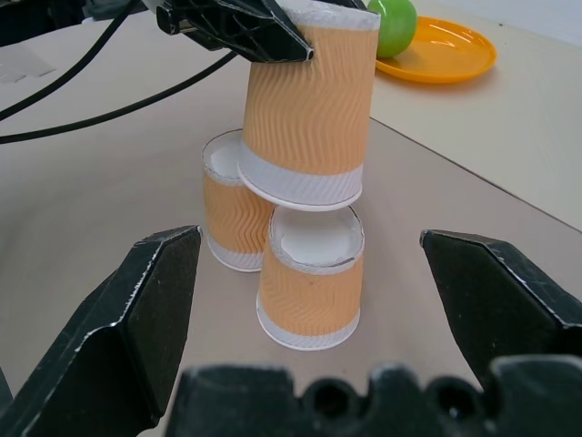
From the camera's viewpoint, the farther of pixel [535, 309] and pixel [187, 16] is pixel [187, 16].
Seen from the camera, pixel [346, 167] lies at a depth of 18.7 cm.
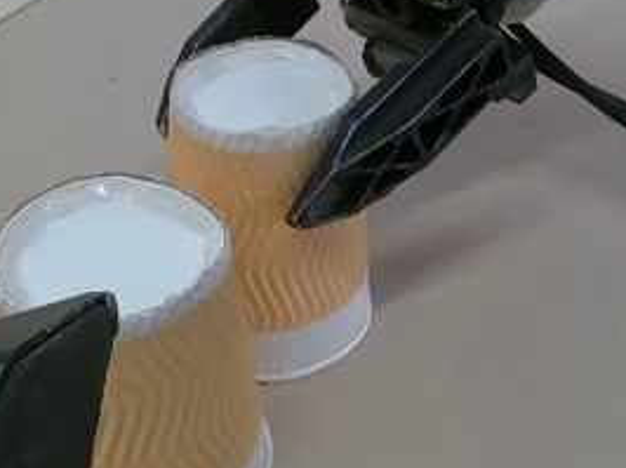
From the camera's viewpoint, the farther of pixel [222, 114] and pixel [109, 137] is pixel [109, 137].
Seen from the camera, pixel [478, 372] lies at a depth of 28.0 cm.
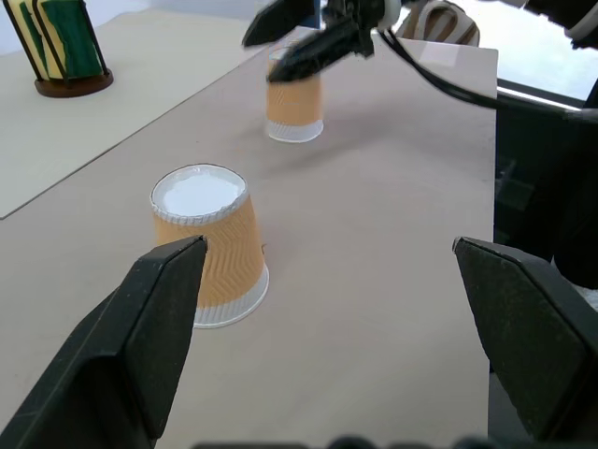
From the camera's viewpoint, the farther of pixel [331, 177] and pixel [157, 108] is pixel [157, 108].
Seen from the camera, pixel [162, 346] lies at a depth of 7.1 cm.
